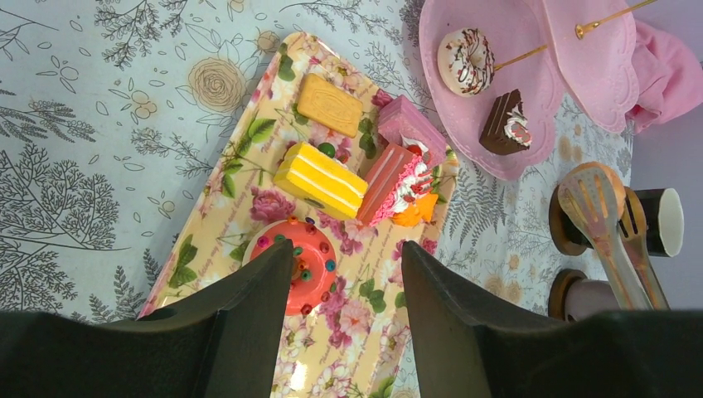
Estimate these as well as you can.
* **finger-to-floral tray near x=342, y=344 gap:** 17.9 cm
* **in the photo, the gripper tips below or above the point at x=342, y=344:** above
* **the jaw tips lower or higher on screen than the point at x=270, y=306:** higher
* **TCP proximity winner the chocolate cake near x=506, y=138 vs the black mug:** the chocolate cake
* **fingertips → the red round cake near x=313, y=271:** 10.9 cm
